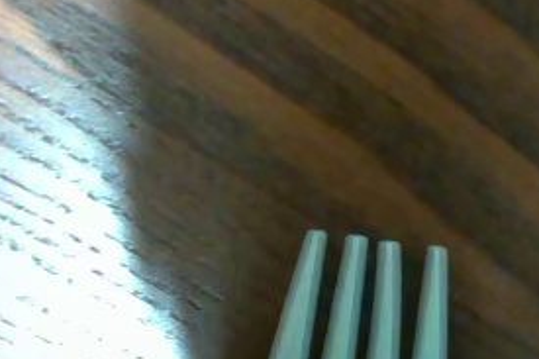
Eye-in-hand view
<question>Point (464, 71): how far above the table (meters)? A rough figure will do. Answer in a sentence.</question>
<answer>It's 0.00 metres up.</answer>
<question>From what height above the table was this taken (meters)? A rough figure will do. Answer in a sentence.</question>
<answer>The camera is at 0.07 metres.</answer>
